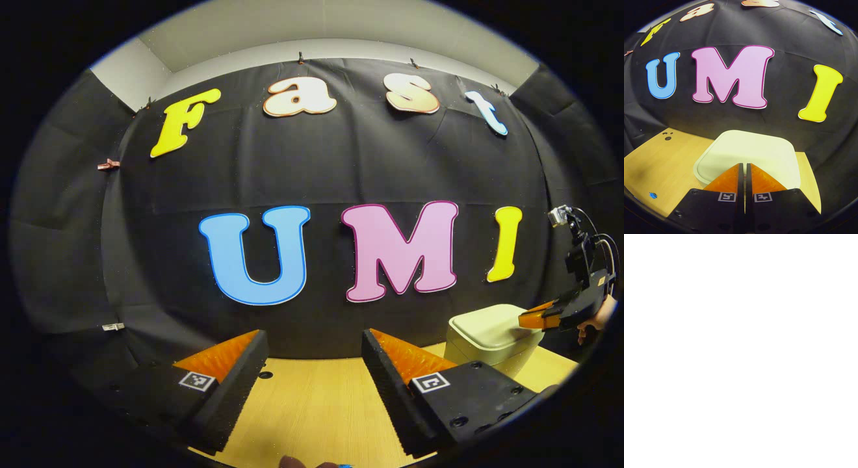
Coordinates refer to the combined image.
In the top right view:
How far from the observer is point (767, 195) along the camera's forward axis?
6.0 centimetres

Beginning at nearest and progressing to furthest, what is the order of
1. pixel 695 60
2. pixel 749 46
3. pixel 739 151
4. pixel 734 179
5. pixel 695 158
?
pixel 734 179 → pixel 739 151 → pixel 749 46 → pixel 695 60 → pixel 695 158

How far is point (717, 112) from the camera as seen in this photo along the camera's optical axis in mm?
495

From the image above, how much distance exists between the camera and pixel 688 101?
0.489 m

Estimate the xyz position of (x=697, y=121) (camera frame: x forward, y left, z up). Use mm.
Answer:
(571, 252, -25)

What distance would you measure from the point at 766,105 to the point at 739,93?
0.400 ft

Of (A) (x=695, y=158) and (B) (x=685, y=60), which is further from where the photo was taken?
(A) (x=695, y=158)

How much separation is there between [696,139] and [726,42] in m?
0.663

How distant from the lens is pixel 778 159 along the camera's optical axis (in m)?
0.200

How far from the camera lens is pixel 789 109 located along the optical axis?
0.409 metres

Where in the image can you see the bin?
[699, 174]

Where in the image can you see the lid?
(751,152)

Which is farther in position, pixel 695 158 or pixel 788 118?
pixel 695 158

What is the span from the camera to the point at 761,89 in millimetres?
388

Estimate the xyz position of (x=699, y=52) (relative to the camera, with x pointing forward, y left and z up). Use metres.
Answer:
(0.343, 0.184, 0.317)

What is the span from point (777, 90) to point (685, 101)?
17.75 inches

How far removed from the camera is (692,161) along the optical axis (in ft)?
1.523

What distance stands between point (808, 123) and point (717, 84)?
1.498 ft

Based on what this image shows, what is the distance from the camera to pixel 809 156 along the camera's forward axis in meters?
0.547
